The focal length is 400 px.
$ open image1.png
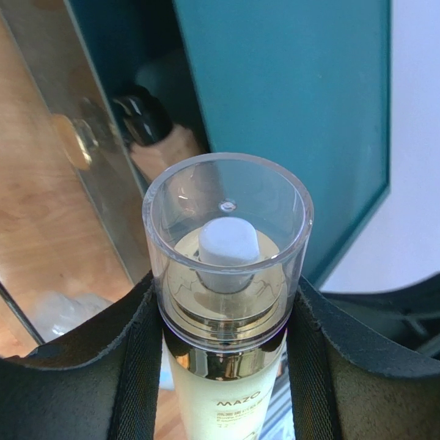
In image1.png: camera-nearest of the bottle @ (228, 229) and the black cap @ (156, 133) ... The bottle.
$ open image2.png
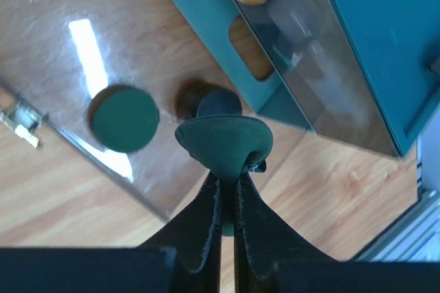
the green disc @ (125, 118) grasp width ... 0.052 m.
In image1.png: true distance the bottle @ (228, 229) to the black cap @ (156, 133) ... 0.143 m.
